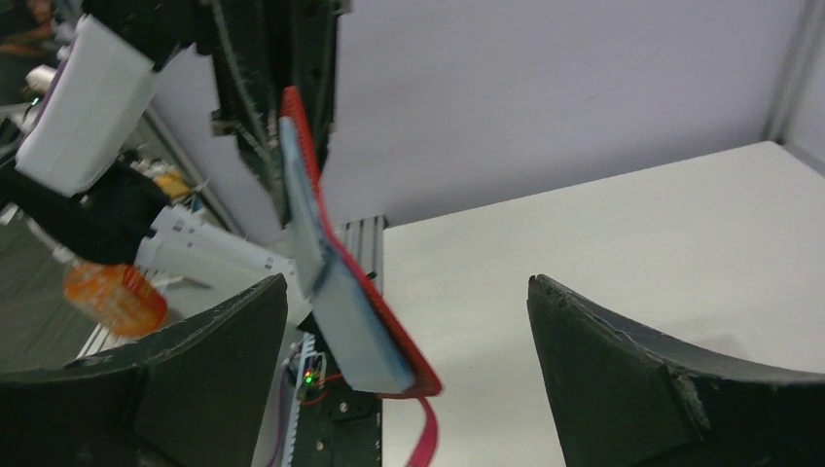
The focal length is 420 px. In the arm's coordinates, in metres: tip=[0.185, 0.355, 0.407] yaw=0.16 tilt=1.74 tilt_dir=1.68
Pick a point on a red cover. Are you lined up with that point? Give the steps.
Red cover: at (425, 388)
Spot straight below the gripper: below the image
Error right in the image ~ -0.005 m
Error up in the image ~ -0.011 m (measured parallel to the ground, though from here the point appears above the landing spot)
Image right, in the arm's axes = (cos(yaw), sin(yaw)) = (cos(0.16), sin(0.16)) = (0.987, 0.159)
Image up, in the arm's axes = (-sin(yaw), cos(yaw)) = (-0.159, 0.987)
Move = error right * image right + error up * image up = -0.005 * (0.987, 0.159) + (-0.011) * (-0.159, 0.987) = (-0.003, -0.012) m
Target = tip + move = (0.185, 0.355) + (-0.003, -0.012) = (0.182, 0.343) m
Length of the move = sqrt((-0.003)**2 + (-0.012)**2) = 0.012 m
Lined up (within 0.02 m)? 0.012 < 0.02, so yes
